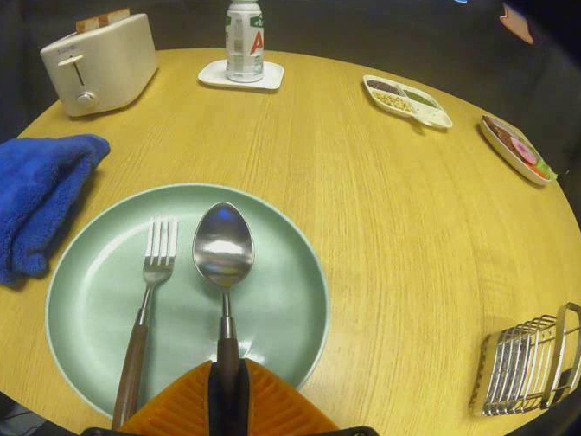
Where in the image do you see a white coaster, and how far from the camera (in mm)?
(213, 76), 399 mm

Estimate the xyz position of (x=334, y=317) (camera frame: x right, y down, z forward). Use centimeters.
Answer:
(3.7, 8.8, 20.4)

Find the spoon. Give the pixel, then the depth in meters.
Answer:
(223,253), 0.165 meters

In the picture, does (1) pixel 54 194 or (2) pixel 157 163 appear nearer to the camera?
(1) pixel 54 194

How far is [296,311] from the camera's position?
0.623ft

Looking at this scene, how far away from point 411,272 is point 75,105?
47.2cm

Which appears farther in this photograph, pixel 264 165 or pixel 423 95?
pixel 423 95

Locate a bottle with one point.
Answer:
(244, 37)

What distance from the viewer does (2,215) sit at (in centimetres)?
12.4

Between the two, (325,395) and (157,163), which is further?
(157,163)

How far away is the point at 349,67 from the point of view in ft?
1.76

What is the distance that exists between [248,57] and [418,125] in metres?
0.30

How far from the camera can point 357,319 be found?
0.676ft

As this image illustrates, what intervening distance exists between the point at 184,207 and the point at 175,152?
0.347 feet

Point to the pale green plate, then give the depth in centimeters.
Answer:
(276, 311), 19.1 centimeters

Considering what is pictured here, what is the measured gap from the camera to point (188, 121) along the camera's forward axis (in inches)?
12.75

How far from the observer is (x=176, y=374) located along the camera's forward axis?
5.87 inches

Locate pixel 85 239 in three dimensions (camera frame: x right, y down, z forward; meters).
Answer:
(-0.153, 0.014, 0.169)

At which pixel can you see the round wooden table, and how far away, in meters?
(405, 217), 0.282 meters

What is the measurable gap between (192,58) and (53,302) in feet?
1.87

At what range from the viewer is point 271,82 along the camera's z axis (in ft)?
1.34

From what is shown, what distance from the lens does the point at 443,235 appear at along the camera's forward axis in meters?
0.27

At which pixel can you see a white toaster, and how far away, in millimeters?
[100,61], 225 millimeters
